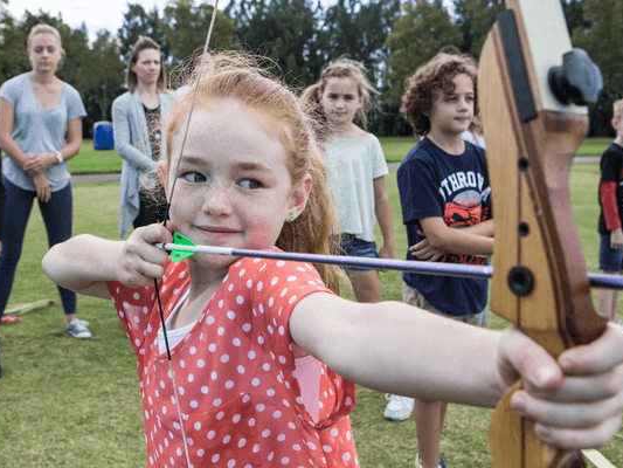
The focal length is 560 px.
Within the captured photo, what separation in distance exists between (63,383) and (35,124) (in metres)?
1.80

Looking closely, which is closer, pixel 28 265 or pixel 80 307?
pixel 80 307

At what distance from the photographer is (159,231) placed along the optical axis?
1.16 m

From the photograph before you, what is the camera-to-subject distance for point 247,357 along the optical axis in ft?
3.57

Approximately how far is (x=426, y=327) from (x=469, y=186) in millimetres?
1776

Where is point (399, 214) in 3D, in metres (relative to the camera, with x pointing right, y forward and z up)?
(1.44, 9.14, 0.32)

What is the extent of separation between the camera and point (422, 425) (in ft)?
7.08

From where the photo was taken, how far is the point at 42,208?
3854 millimetres

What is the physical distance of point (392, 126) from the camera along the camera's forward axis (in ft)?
111

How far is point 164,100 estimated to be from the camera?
364cm

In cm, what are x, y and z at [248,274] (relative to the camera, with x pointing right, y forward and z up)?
(-12, 108, -8)

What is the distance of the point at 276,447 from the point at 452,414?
76.9 inches

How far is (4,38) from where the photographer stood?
31060 millimetres

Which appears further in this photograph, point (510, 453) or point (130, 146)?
point (130, 146)

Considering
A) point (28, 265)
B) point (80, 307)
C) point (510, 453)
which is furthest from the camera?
point (28, 265)

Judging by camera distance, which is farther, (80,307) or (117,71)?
(117,71)

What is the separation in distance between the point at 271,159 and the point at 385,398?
85.7 inches

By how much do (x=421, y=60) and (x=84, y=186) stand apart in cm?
2242

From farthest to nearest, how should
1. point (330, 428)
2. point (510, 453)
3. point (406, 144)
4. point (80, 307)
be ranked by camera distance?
1. point (406, 144)
2. point (80, 307)
3. point (330, 428)
4. point (510, 453)

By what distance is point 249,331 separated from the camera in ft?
3.56

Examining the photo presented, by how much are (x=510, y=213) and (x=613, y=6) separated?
37.9 m

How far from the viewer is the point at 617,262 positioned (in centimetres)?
403

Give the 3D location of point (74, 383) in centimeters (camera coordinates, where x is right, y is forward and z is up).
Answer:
(-136, 320, -85)
